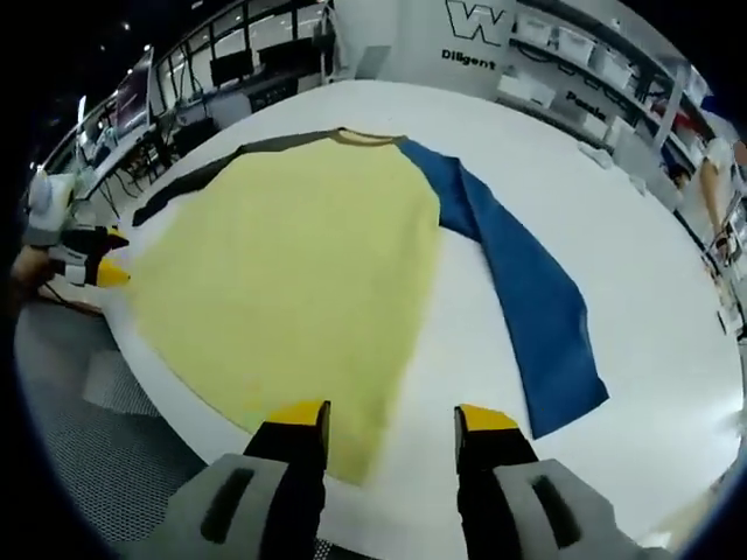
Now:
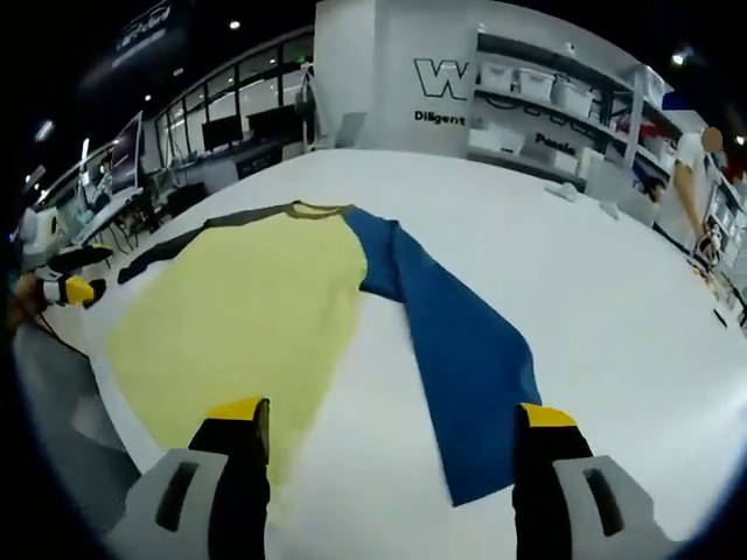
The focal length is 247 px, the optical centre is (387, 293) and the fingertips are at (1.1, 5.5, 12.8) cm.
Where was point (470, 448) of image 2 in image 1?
[548, 386]
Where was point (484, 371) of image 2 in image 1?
[553, 316]
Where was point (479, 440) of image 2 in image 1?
[553, 379]
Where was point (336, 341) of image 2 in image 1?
[422, 277]
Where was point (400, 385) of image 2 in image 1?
[488, 324]
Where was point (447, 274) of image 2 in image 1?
[511, 217]
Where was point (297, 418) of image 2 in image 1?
[387, 363]
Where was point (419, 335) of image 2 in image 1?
[499, 275]
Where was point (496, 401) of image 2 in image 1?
[563, 347]
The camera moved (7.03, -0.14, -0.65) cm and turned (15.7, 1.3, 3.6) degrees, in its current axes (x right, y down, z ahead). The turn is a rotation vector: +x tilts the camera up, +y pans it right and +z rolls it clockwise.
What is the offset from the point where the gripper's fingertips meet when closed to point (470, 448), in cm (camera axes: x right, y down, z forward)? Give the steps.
Same point in image 1: (548, 386)
Lens distortion: too large to triangulate
Depth by eye ≈ 13.9 cm
Right of the camera ≈ 5.8 cm
Down from the camera ≈ 10.8 cm
Offset = (right, down, depth) - fingertips = (5.8, 10.8, 13.9) - (1.1, 5.5, 12.8) = (4.7, 5.3, 1.1) cm
If I closed now, would that point be between the fingertips? no
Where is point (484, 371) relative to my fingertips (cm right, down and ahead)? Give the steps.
Same point in image 1: (553, 316)
Lens distortion: too large to triangulate
Depth by eye ≈ 18.5 cm
Right of the camera ≈ 8.0 cm
Down from the camera ≈ 6.5 cm
Offset = (right, down, depth) - fingertips = (8.0, 6.5, 18.5) - (1.1, 5.5, 12.8) = (6.9, 1.0, 5.7) cm
If I closed now, would that point be between the fingertips? no
